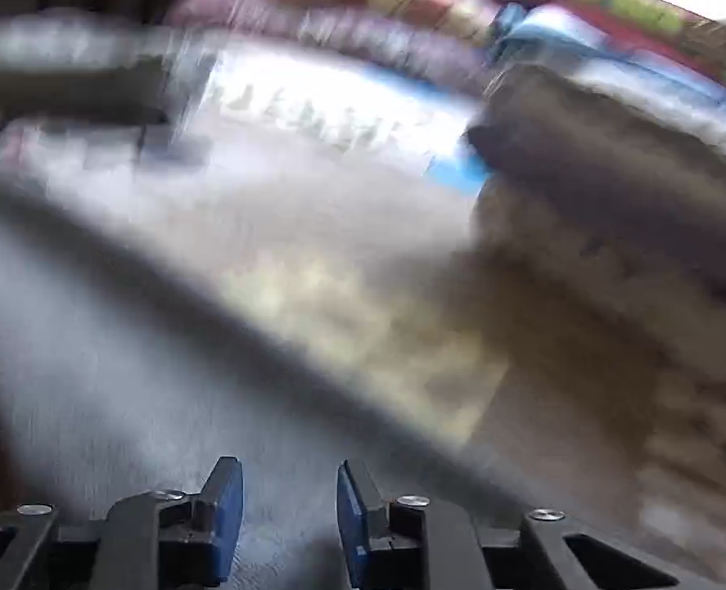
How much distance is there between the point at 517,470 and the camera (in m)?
0.23

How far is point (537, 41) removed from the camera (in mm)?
1080

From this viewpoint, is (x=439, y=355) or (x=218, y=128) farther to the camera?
(x=218, y=128)

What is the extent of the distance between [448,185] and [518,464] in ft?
1.19

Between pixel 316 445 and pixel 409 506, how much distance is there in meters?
0.10

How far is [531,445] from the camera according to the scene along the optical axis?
0.24 m

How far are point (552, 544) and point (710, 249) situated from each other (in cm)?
30.1

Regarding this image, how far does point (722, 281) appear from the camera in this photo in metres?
0.32

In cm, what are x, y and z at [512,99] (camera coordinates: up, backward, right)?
(12.7, -37.7, 9.9)

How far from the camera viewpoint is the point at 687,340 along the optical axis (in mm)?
335

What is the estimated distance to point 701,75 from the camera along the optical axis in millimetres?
1292

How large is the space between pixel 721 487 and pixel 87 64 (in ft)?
1.82

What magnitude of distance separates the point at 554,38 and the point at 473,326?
96.4 centimetres

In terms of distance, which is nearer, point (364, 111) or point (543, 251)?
point (543, 251)

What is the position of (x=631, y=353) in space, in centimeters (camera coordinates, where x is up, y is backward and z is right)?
(-3.3, -34.0, 16.2)

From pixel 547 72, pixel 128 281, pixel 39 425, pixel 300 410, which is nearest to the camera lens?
pixel 39 425

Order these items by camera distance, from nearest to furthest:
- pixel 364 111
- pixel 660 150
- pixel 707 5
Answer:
pixel 660 150 < pixel 364 111 < pixel 707 5

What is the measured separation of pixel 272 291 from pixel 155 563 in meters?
0.24

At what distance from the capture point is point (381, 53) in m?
1.16

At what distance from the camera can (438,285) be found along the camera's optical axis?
35.5 cm

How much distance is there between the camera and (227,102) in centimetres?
66.9

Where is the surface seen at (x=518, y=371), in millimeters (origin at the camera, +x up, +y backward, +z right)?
(-37, -294, 77)

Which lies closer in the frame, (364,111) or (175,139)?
(175,139)
